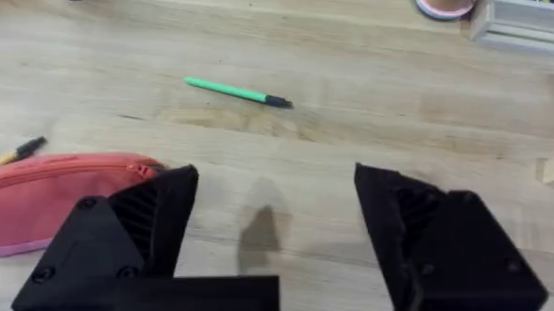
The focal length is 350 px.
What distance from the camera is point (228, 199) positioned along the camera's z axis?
16.02 inches

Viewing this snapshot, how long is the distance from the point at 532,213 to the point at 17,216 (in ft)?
1.810

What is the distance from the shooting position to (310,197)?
406mm

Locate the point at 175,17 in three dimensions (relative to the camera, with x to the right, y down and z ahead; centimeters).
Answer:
(-14.4, -19.6, 48.4)

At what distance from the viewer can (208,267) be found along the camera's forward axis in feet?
1.265

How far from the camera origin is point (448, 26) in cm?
47.2

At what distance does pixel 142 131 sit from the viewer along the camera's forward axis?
1.422ft

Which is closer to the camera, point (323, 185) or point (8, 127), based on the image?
point (323, 185)

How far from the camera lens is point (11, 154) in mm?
419

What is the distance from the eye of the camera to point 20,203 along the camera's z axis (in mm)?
334

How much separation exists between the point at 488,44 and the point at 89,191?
1.707ft

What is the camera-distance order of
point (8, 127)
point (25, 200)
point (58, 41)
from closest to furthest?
point (25, 200)
point (8, 127)
point (58, 41)

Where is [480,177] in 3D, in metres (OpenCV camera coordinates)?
(0.241, 0.026, 0.410)

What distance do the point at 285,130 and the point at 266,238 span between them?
133 millimetres

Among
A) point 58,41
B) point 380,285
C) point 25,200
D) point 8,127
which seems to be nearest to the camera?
point 25,200

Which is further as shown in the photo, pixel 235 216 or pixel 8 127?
pixel 8 127

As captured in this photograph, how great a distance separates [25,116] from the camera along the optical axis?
1.451 feet

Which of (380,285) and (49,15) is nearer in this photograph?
(380,285)

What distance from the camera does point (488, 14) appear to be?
430 mm

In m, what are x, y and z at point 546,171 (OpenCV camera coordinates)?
(0.313, 0.019, 0.403)

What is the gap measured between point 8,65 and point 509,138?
2.165 ft

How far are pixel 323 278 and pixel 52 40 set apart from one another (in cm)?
47.9

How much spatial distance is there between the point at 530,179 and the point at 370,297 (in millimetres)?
236
